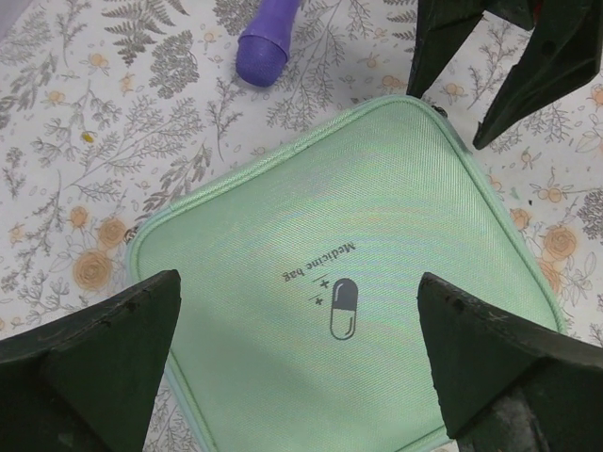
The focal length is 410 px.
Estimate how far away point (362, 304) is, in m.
0.27
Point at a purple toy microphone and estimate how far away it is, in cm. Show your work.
Pixel: (265, 40)
Endpoints: (241, 35), (289, 45)
Span in pixels = sqrt((289 - 241)^2 + (45 - 35)^2) = 49 px
Real span ≈ 4.4 cm
Distance = focal length * real span / span in pixels = 410 * 4.4 / 49 = 36.8 cm
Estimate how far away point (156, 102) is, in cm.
40.8
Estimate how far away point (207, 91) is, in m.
0.40
